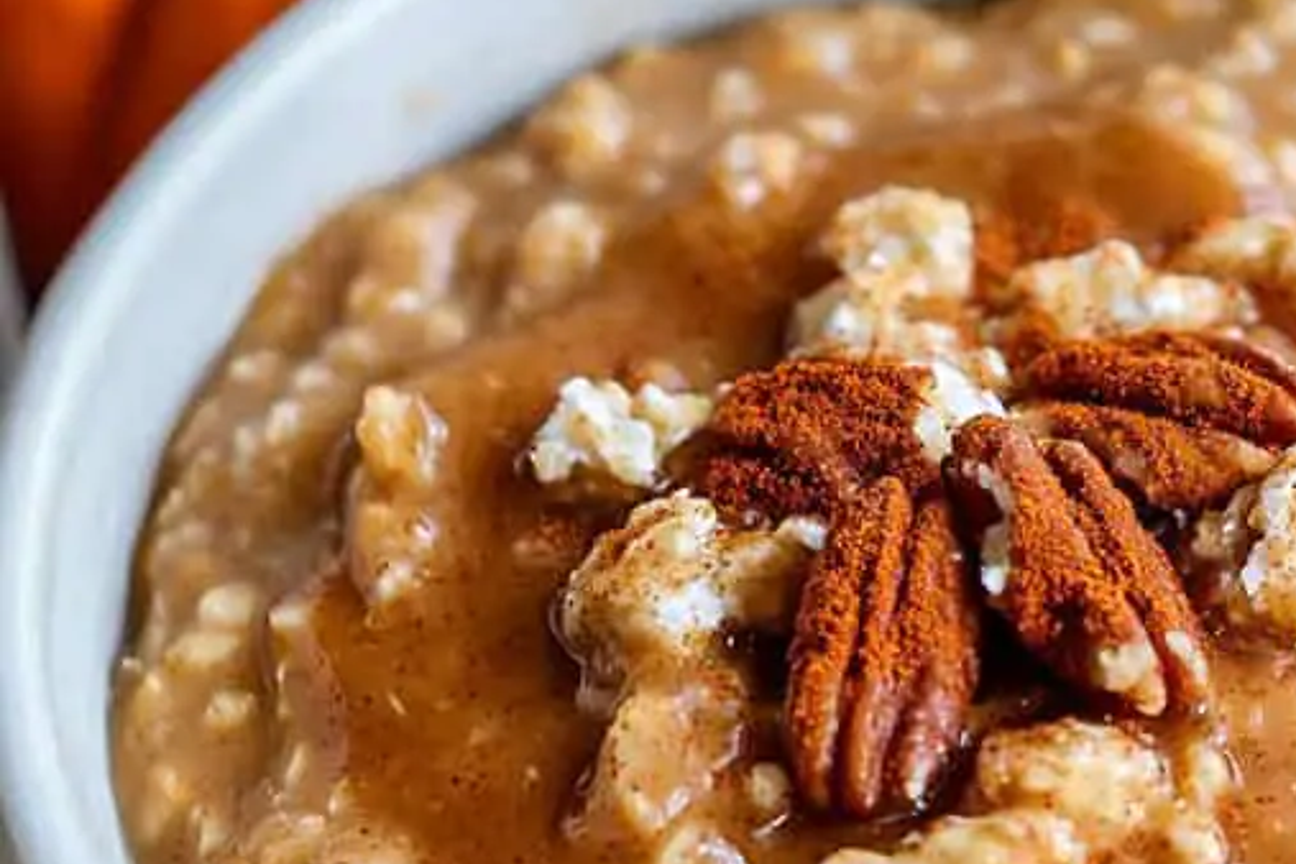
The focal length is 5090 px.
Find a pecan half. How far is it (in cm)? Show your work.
Position in the image: (880, 658)
Edges: (860, 819), (903, 484)
Size in pixels = √((903 − 860)² + (819 − 484)²) = 338 px
True size ≈ 2.2 cm
Distance = focal length × true size / size in pixels = 5090 × 2.2 / 338 = 33.1 cm
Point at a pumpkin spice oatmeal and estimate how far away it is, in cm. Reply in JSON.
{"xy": [1036, 694], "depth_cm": 33.1}
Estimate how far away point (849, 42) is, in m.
0.382
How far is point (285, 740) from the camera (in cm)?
33.6
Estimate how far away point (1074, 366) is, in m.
0.343
